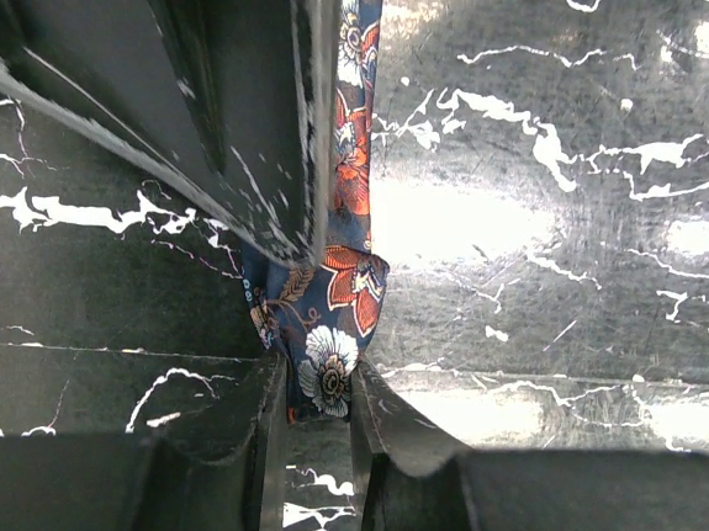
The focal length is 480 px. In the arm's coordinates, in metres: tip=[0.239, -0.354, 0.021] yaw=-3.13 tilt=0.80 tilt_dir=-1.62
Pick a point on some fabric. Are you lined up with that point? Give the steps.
Fabric: pixel (318, 313)
Where the gripper would land, going straight down: (323, 362)
Gap right in the picture ≈ -0.003 m
Gap up in the picture ≈ 0.017 m
Picture right, in the arm's axes = (cos(yaw), sin(yaw)) = (cos(-3.13), sin(-3.13)) = (-1.000, -0.012)
Picture up, in the arm's axes = (-sin(yaw), cos(yaw)) = (0.012, -1.000)
Move = gap right · picture right + gap up · picture up = -0.003 · (-1.000, -0.012) + 0.017 · (0.012, -1.000) = (0.003, -0.017) m
Goal = tip + move = (0.239, -0.354) + (0.003, -0.017) = (0.242, -0.371) m
Distance to move = √(0.003² + (-0.017)²) = 0.017 m
Lined up (within 0.02 m)? 0.017 < 0.02, so yes
